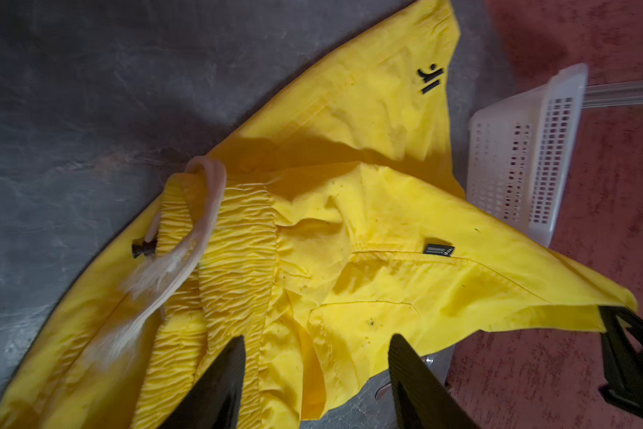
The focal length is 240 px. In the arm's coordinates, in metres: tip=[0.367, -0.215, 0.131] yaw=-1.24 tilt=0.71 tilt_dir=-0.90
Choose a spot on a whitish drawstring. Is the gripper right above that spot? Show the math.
Whitish drawstring: pixel (216, 194)
Spot straight below the gripper: (239, 274)
Gap right in the image ≈ -0.010 m
Gap up in the image ≈ 0.049 m
Image right, in the arm's axes = (cos(yaw), sin(yaw)) = (cos(-1.24), sin(-1.24)) = (0.325, -0.946)
Image up, in the arm's axes = (-sin(yaw), cos(yaw)) = (0.946, 0.325)
Move = gap right · image right + gap up · image up = -0.010 · (0.325, -0.946) + 0.049 · (0.946, 0.325) = (0.043, 0.025) m
Target = tip + move = (0.367, -0.215) + (0.043, 0.025) = (0.410, -0.190) m
Distance to move = √(0.043² + 0.025²) = 0.050 m
Lined up (within 0.02 m)? 0.050 ≥ 0.02, so no
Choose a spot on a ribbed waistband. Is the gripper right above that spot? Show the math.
Ribbed waistband: pixel (235, 250)
Spot straight below the gripper: (239, 274)
Gap right in the image ≈ -0.001 m
Gap up in the image ≈ 0.015 m
Image right, in the arm's axes = (cos(yaw), sin(yaw)) = (cos(-1.24), sin(-1.24)) = (0.325, -0.946)
Image up, in the arm's axes = (-sin(yaw), cos(yaw)) = (0.946, 0.325)
Move = gap right · image right + gap up · image up = -0.001 · (0.325, -0.946) + 0.015 · (0.946, 0.325) = (0.014, 0.006) m
Target = tip + move = (0.367, -0.215) + (0.014, 0.006) = (0.381, -0.209) m
Distance to move = √(0.014² + 0.006²) = 0.015 m
Lined up (within 0.02 m)? 0.015 < 0.02, so yes
